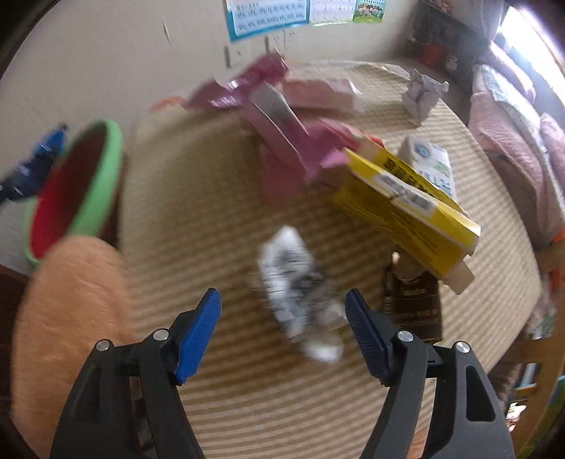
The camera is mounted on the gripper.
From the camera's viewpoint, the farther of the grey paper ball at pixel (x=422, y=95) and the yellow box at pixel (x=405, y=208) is the grey paper ball.
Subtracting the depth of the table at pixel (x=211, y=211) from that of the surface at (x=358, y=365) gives -1.8 inches.
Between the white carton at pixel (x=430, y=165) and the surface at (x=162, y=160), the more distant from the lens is the surface at (x=162, y=160).
